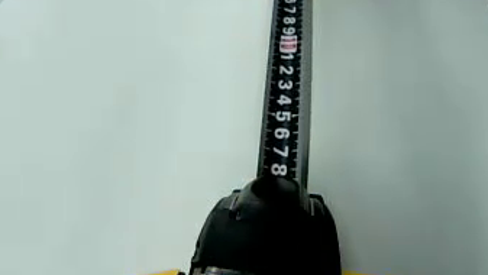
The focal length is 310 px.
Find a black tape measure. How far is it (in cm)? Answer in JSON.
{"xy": [285, 128], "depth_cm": 17.9}
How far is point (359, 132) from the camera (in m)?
0.18
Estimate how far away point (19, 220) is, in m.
0.17
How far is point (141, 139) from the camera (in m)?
0.19
